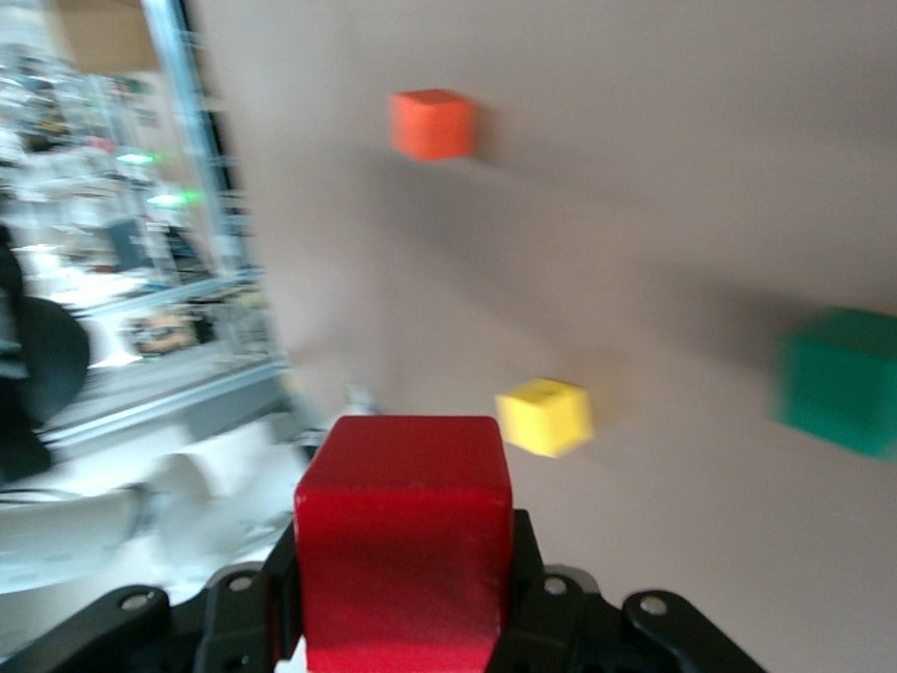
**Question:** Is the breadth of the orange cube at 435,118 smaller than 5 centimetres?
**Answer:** no

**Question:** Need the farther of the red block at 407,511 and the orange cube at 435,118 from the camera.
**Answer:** That would be the orange cube.

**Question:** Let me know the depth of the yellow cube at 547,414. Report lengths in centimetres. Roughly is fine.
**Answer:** Depth: 46 centimetres.

